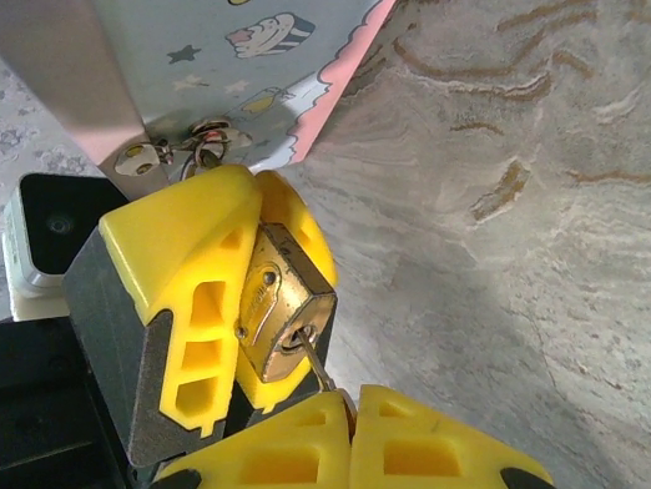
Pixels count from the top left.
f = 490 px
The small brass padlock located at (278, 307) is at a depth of 111 millimetres.
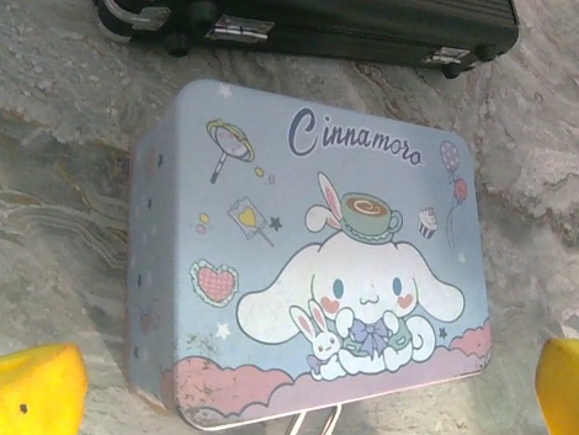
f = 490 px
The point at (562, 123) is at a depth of 492 millimetres.
